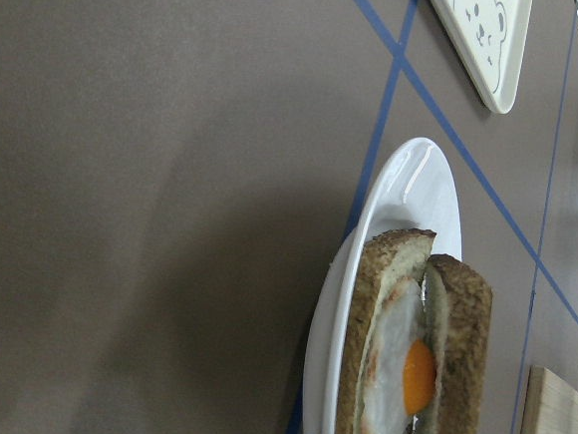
Work out whether the point at (275,338) or the point at (86,57) is the more distant one. the point at (275,338)
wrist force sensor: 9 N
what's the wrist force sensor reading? 9 N
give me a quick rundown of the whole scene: A white plate holding brown-crusted bread and a fried egg with an orange yolk sits on a grey-brown surface marked with blue lines. A white dish with a dark line drawing is at the top right. Part of a light wooden object shows at the bottom right edge.
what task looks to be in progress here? It looks like a sandwich is being put together on a white plate.
